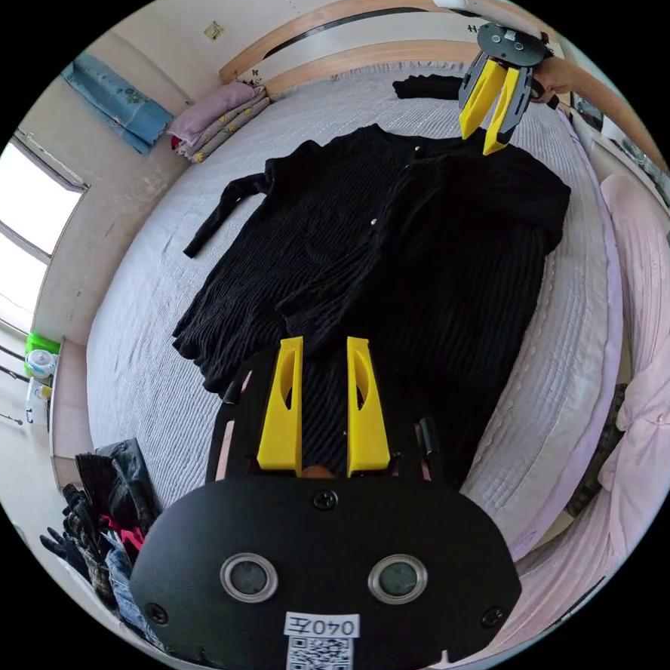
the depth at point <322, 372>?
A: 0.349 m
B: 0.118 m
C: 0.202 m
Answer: C
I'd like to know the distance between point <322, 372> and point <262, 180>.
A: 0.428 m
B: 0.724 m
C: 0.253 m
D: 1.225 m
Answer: A
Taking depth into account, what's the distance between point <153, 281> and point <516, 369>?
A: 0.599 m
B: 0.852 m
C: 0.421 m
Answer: B
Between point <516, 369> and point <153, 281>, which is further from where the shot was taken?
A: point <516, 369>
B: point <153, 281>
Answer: B
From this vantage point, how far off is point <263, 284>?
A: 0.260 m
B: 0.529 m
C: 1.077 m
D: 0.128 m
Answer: A
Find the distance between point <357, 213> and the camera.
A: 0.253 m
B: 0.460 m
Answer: A
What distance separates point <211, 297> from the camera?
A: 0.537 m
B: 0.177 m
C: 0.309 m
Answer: C
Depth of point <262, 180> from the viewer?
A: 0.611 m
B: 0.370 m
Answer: B
